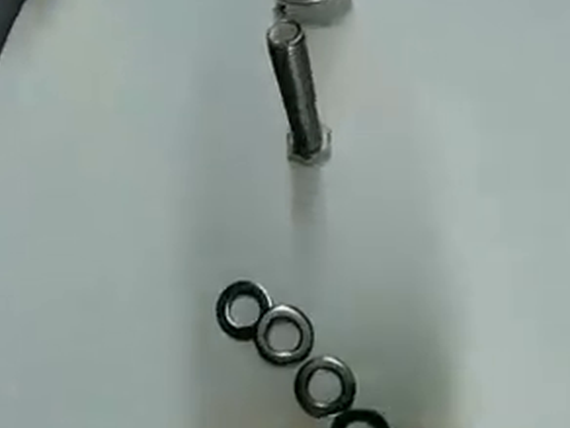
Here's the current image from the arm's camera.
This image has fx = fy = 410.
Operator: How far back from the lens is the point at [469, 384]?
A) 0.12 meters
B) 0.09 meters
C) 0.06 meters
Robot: A)
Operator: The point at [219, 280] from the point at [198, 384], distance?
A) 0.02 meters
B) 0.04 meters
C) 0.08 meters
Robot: B)
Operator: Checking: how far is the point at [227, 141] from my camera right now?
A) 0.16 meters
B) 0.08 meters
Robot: A)
